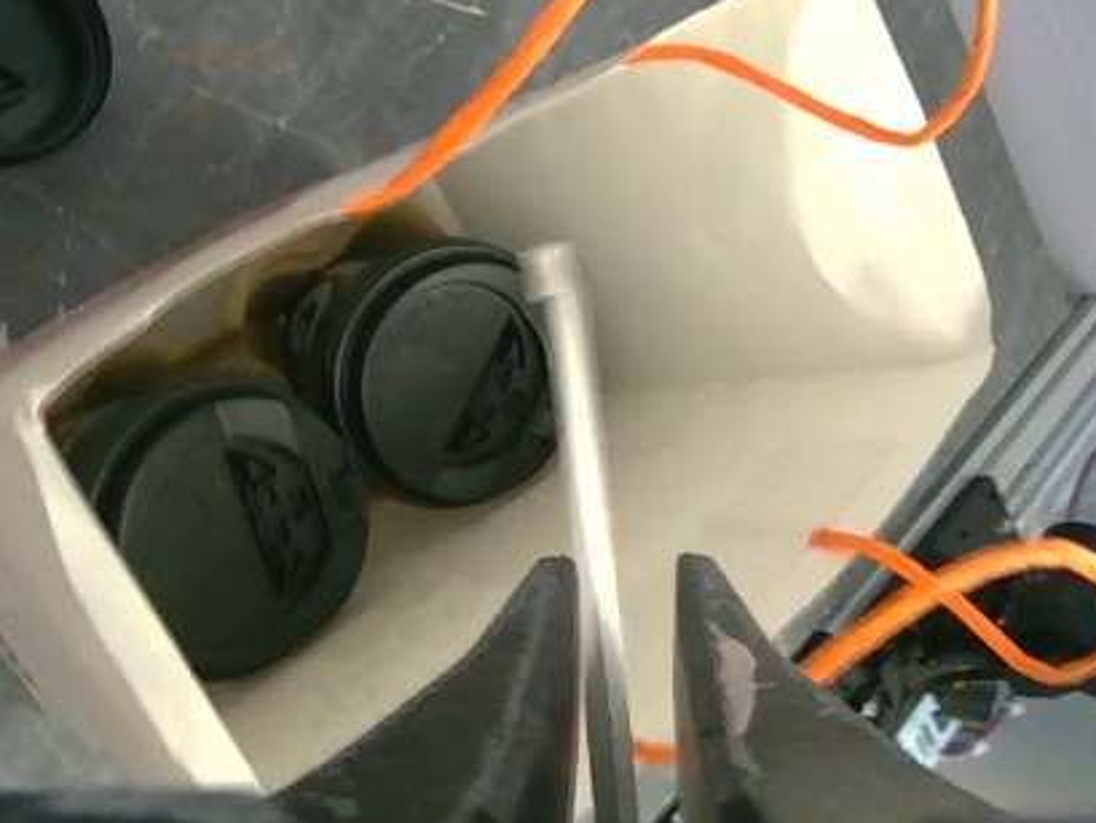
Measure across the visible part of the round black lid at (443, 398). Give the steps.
True span: about 8.2 cm
Opposite edges: (426, 249), (456, 505)
Apparent span = sqrt((456 - 426)^2 + (505 - 249)^2) = 258 px
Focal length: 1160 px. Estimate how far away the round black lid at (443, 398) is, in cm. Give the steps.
Depth = focal length * true span / apparent span = 1160 * 8.2 / 258 = 36.9 cm
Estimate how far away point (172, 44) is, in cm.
44.0
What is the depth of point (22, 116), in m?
0.393
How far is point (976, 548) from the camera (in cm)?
73.7
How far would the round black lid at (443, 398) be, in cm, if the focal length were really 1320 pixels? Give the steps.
Depth = focal length * true span / apparent span = 1320 * 8.2 / 258 = 42.0 cm
